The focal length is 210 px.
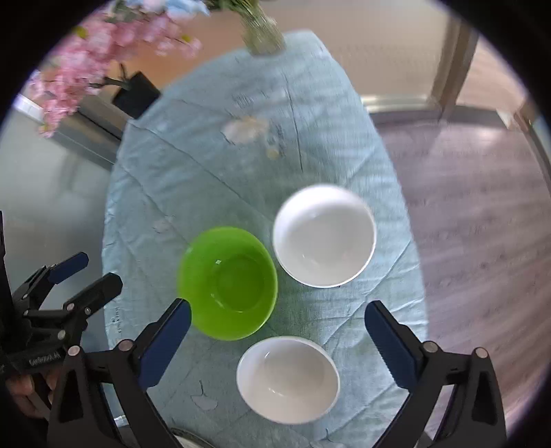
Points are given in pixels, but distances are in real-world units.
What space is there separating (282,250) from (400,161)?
0.760 meters

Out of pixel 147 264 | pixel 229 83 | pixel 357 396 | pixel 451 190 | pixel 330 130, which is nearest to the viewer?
pixel 357 396

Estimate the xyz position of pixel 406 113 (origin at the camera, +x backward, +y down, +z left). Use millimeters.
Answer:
(-674, -542, -561)

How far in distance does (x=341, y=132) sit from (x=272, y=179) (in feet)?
0.398

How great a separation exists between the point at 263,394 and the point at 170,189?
13.53 inches

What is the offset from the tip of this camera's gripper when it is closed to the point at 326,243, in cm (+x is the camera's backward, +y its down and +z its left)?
(-9.6, -3.1, -5.2)

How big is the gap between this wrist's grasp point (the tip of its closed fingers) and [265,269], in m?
0.100

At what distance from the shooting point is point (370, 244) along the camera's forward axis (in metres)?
0.181

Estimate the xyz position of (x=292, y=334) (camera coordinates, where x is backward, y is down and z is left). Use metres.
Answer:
(-0.232, 0.114, -0.018)

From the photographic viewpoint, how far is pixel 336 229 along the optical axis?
0.221 metres

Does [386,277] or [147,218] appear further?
[147,218]

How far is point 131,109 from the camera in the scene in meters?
0.415

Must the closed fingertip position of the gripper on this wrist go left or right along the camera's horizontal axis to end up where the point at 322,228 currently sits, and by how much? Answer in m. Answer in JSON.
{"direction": "right", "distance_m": 0.048}

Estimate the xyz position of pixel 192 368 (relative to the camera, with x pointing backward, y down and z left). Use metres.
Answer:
(-0.256, 0.197, 0.128)

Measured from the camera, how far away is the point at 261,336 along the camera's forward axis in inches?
9.49

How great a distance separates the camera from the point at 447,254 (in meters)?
0.582

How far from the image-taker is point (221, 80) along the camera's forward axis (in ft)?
1.209

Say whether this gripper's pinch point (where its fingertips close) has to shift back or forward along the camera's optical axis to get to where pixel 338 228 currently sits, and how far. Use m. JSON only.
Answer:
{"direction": "forward", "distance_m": 0.090}

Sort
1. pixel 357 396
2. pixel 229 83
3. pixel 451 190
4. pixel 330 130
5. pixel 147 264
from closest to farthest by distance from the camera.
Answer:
1. pixel 357 396
2. pixel 330 130
3. pixel 147 264
4. pixel 229 83
5. pixel 451 190

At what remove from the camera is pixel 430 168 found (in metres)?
0.658

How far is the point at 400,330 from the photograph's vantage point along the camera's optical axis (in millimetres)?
73

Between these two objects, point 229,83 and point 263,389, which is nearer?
point 263,389

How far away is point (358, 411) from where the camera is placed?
7.22 inches

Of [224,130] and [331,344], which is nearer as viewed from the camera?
[331,344]

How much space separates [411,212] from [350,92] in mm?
545

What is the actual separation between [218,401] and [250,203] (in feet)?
0.968

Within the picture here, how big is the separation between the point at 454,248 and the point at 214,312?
808 mm
